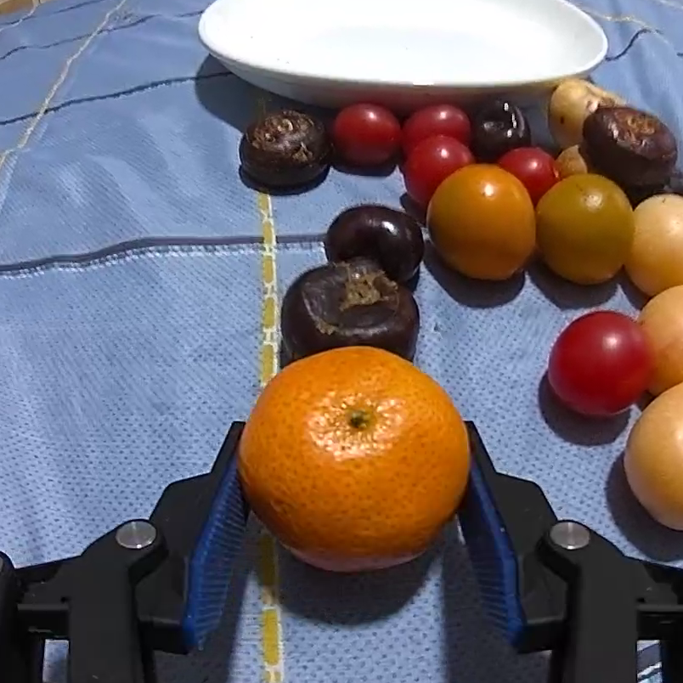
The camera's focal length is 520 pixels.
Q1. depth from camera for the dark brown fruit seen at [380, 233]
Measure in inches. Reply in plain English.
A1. Relative to the camera, the dark brown fruit seen at [380, 233] sits at a depth of 6.6 inches.

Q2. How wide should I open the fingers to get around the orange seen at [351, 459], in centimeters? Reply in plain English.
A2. The real-world width of the orange seen at [351, 459] is close to 4.3 centimeters.

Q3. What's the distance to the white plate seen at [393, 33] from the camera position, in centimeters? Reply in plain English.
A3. The distance from the camera to the white plate seen at [393, 33] is 32.5 centimeters.

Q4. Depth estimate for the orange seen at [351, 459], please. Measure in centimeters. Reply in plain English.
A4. In this image, the depth of the orange seen at [351, 459] is roughly 8.8 centimeters.

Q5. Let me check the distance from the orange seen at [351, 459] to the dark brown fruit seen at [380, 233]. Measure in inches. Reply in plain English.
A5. A straight line from the orange seen at [351, 459] to the dark brown fruit seen at [380, 233] would be 3.7 inches long.

